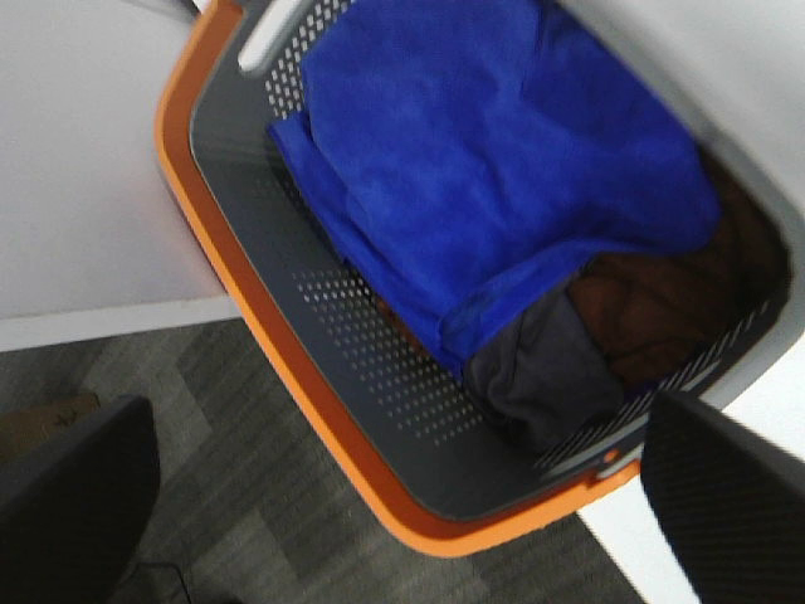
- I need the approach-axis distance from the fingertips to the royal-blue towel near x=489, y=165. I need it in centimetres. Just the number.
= 30.2
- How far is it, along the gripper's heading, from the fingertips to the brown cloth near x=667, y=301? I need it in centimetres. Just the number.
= 24.3
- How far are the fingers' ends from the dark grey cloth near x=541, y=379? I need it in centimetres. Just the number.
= 29.4
